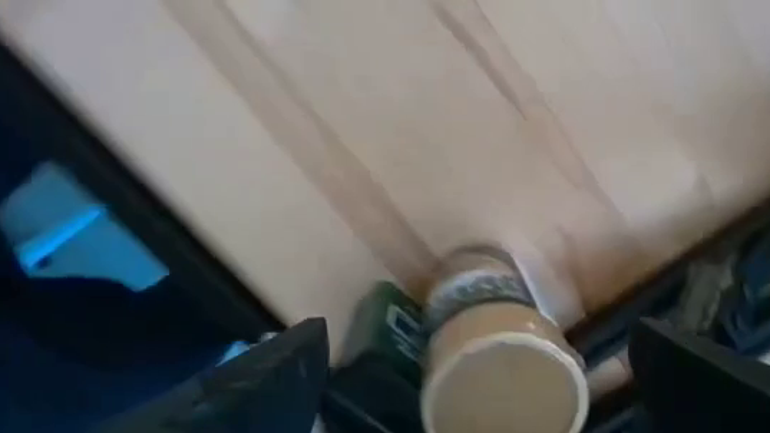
Swinging the camera right or left: which one points it more at the black frame rail at pixel (605, 333)?
(A) left (B) right
B
What sign is the black frame rail at pixel (605, 333)'s horizontal offset from centre if rightward counts as positive, positive or negative?
(A) positive (B) negative
A
For an observer way out past the tan-topped jar at pixel (498, 386) and the black frame rail at pixel (605, 333), facing the camera, which would be the background object, the black frame rail at pixel (605, 333) or the tan-topped jar at pixel (498, 386)?
(A) the tan-topped jar (B) the black frame rail
A
Would it be correct to say the tan-topped jar at pixel (498, 386) sits farther from the lens than the black frame rail at pixel (605, 333)?
(A) yes (B) no
B
